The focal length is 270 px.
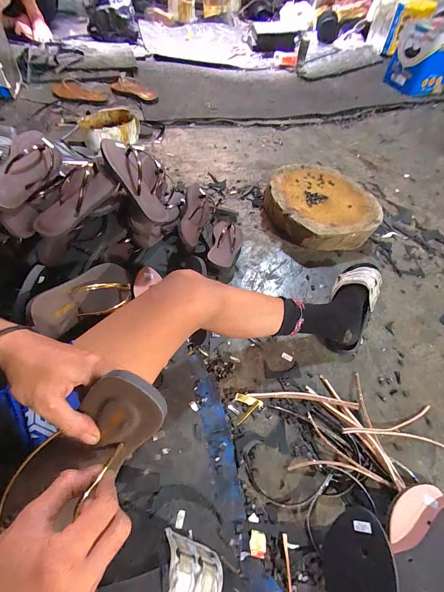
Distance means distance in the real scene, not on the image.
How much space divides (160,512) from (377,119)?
69.30 inches

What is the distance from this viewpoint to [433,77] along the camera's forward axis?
137.3 centimetres

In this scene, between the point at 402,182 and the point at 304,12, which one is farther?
the point at 304,12

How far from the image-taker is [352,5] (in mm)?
1848

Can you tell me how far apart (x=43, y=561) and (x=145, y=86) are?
155.6 centimetres

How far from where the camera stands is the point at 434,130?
4.110 ft

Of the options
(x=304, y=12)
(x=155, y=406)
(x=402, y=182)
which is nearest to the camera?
(x=155, y=406)

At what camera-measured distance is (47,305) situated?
417 millimetres

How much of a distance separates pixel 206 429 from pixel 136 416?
12.16 inches

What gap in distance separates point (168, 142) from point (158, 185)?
0.573 meters

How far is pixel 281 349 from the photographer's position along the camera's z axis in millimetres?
631

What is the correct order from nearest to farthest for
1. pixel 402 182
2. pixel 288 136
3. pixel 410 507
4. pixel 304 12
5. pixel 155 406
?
pixel 155 406 < pixel 410 507 < pixel 402 182 < pixel 288 136 < pixel 304 12

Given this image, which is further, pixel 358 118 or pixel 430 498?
pixel 358 118

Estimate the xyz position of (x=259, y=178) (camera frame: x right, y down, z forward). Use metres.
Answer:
(0.142, -0.438, 1.001)

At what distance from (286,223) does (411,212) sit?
530mm

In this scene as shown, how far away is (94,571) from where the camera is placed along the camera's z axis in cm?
18.8

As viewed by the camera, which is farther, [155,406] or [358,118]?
[358,118]

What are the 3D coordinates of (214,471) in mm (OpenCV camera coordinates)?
(-14, 317, 486)

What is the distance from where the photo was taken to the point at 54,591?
0.169 m

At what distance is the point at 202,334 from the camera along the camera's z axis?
2.116 feet

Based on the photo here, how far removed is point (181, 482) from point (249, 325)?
298 mm

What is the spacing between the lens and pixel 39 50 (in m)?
1.221

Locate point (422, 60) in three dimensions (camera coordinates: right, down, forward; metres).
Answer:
(0.992, -1.166, 1.327)
